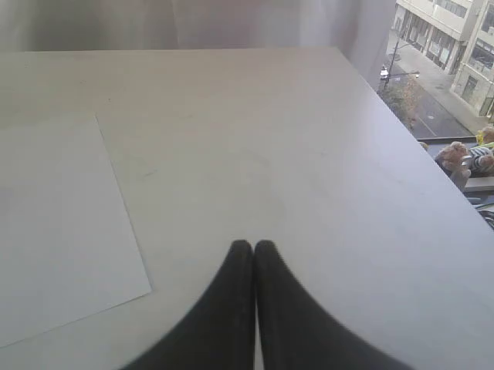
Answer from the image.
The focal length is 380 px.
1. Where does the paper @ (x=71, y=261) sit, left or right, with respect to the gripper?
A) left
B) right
A
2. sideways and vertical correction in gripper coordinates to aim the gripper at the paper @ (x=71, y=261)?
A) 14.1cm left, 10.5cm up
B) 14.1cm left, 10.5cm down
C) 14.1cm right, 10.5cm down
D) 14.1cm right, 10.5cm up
B
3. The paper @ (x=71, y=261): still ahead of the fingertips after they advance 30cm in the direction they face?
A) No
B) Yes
A
